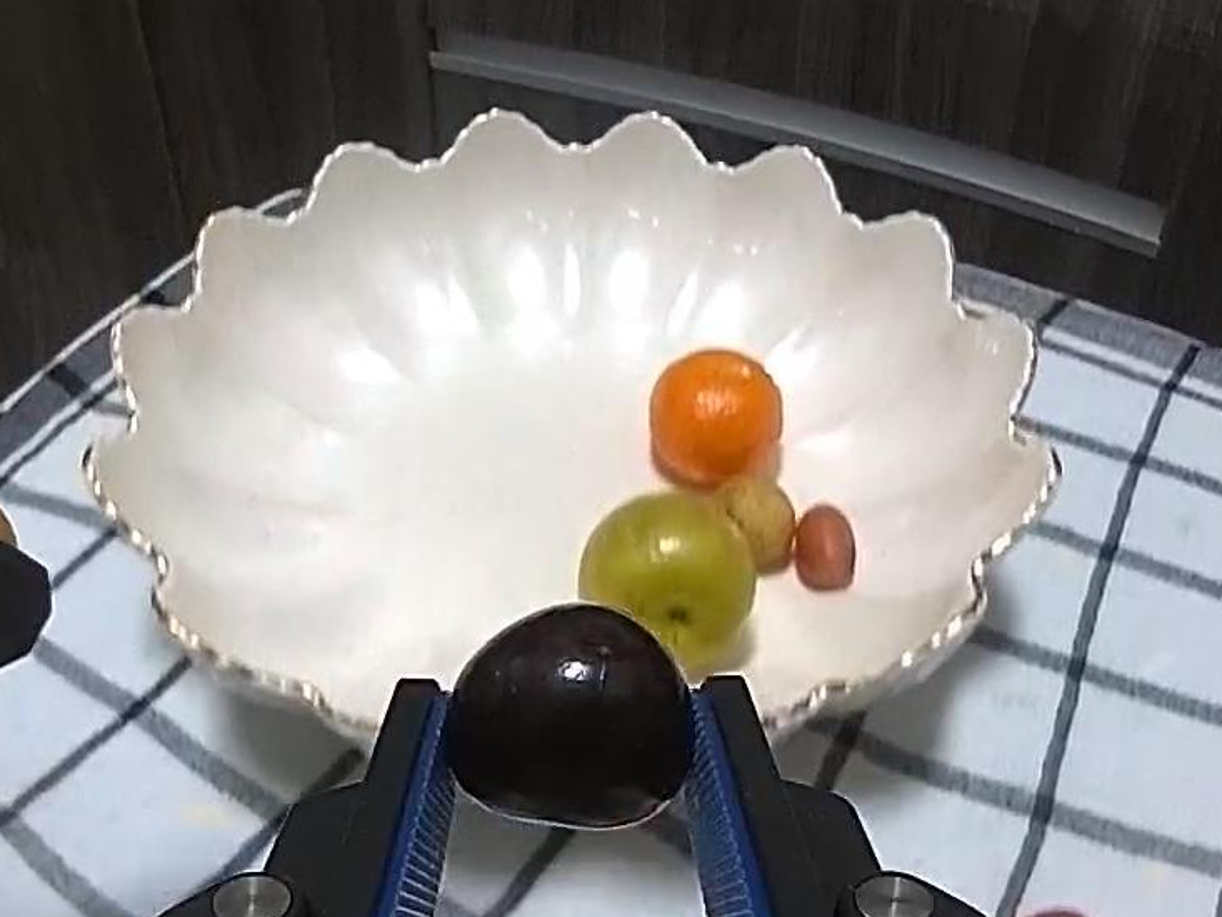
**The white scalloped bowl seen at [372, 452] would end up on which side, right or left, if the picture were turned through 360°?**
Left

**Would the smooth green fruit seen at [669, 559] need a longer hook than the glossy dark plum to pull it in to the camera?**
Yes

